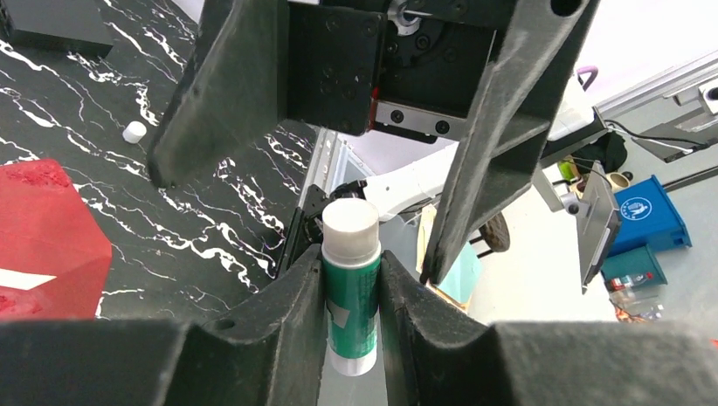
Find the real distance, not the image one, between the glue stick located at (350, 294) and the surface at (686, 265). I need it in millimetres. I get 2816 millimetres.
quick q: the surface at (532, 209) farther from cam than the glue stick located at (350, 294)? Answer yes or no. yes
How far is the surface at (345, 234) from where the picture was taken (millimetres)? That's 110 millimetres.
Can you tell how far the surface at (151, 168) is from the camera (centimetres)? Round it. Close to 11 centimetres.
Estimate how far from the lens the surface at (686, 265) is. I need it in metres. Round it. Close to 2.17 metres.
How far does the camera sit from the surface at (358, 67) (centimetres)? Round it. 15 centimetres.
